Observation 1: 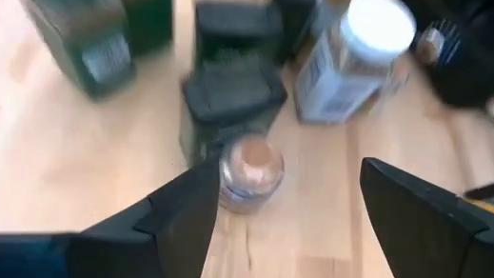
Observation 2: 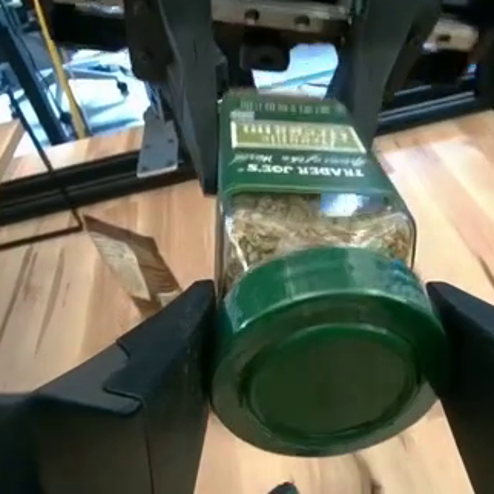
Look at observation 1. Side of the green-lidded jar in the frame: left.
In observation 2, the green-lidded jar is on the right.
